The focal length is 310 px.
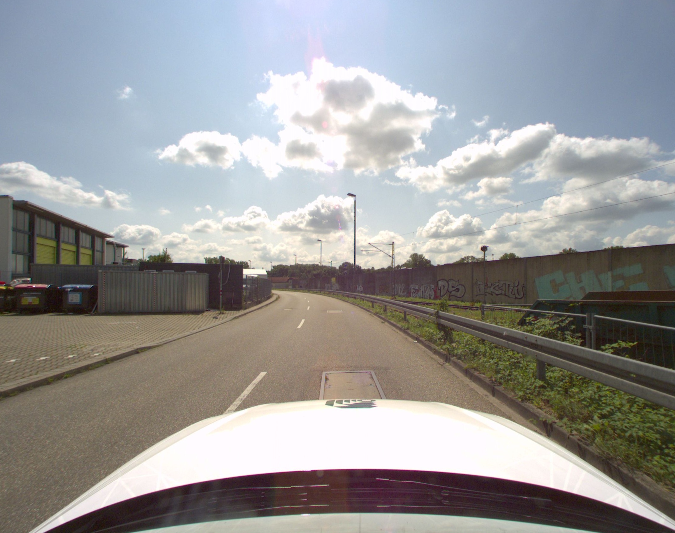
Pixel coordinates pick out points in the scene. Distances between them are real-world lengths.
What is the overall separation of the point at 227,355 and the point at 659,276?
75.0 ft

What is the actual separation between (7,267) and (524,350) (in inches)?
1046

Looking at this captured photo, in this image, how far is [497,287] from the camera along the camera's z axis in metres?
27.2

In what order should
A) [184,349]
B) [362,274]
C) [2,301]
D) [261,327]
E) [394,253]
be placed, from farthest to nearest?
[362,274], [394,253], [2,301], [261,327], [184,349]

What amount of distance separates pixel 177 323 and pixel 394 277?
3632 centimetres

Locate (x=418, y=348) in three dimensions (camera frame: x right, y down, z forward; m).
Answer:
(1.92, 1.92, 7.10)

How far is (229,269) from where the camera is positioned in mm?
20524

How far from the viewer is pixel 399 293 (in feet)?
145

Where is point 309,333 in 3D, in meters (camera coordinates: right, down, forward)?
(-0.92, 2.20, 10.05)

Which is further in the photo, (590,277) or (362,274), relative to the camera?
(362,274)

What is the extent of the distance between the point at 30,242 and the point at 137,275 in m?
11.0

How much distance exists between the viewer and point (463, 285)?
103 ft

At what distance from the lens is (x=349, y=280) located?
67.7 meters

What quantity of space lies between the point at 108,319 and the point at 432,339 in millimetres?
13923

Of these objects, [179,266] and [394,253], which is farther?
[394,253]

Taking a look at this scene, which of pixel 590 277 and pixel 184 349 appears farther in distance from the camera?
pixel 590 277

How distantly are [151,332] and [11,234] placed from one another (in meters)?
16.3

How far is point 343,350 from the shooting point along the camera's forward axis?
7228mm

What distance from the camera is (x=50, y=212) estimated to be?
21957mm

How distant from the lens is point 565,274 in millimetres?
21524

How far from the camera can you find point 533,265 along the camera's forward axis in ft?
78.6

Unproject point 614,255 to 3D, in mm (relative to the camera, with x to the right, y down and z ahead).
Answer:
(17282, -647, 18678)

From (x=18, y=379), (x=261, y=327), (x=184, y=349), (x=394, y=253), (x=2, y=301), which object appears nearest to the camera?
(x=18, y=379)
